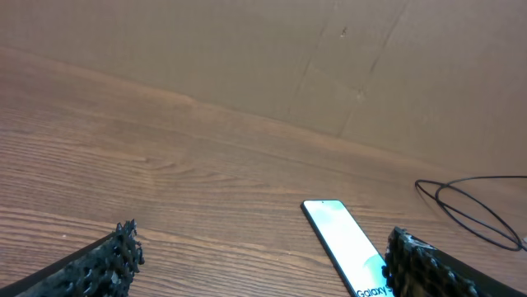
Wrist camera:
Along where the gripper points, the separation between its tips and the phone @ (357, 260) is 169 mm.
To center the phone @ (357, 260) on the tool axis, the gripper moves 118 mm to the right and 201 mm down.
